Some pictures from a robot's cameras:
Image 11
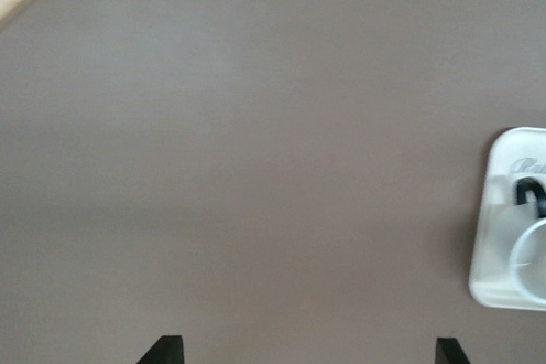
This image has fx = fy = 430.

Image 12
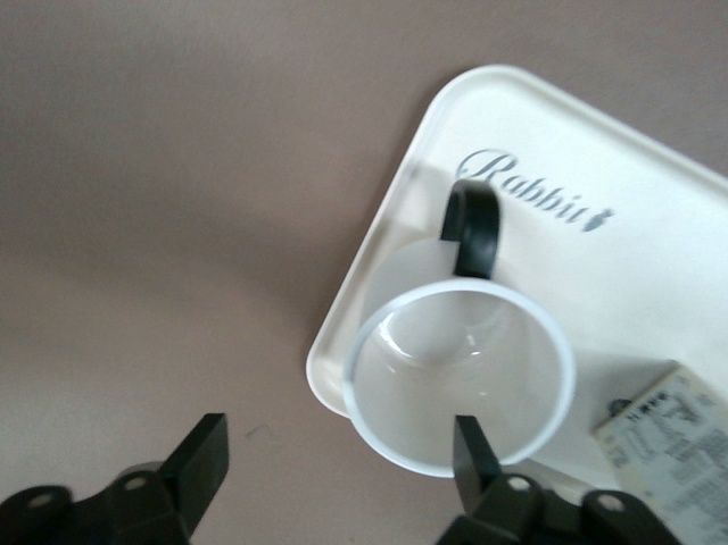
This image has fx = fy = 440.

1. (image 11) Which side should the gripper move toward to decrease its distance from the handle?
right
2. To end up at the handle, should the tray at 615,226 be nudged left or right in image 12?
left
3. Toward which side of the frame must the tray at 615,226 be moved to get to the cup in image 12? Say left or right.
left
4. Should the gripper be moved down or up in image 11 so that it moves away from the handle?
down
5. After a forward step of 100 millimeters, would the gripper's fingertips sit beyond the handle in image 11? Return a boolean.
false
